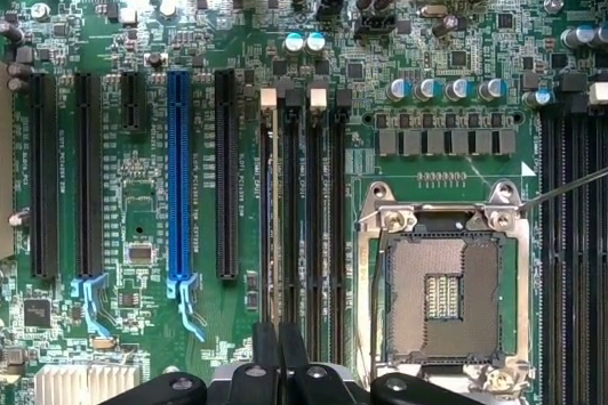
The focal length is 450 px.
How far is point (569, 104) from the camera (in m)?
0.181
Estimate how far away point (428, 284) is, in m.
0.198
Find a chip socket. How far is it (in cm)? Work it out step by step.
Location: (441, 321)
Edges: (442, 363), (444, 234)
Size in the image = √((444 - 442)² + (363 - 234)²) = 129 px
True size ≈ 5.7 cm
Distance from the camera = focal length · true size / size in the image = 450 · 5.7 / 129 = 19.9 cm
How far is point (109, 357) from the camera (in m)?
0.202
